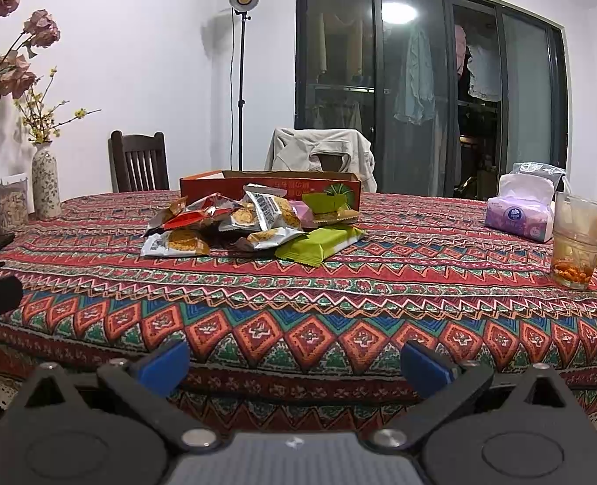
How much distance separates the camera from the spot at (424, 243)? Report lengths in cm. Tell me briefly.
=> Close to 44 centimetres.
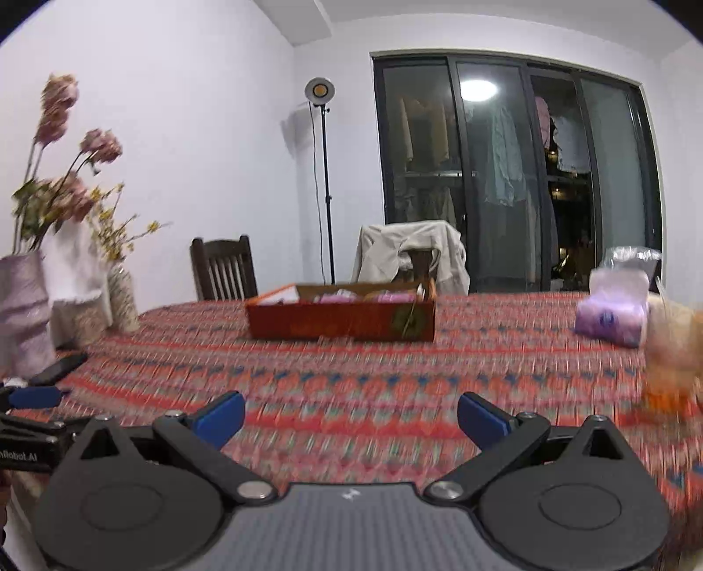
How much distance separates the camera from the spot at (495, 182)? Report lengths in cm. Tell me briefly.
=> Close to 236 centimetres.
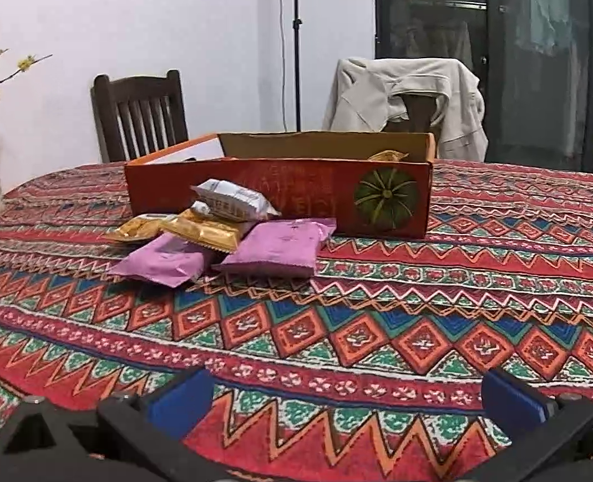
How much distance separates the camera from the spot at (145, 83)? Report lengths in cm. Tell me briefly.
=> Close to 115 centimetres.
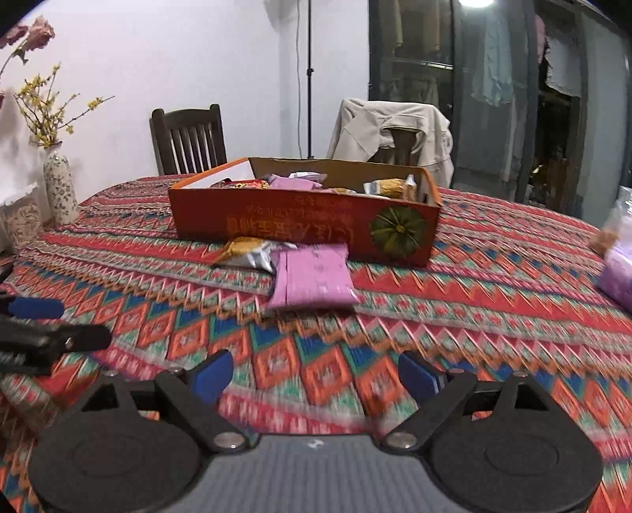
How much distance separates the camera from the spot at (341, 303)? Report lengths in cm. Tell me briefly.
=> Close to 23 centimetres.
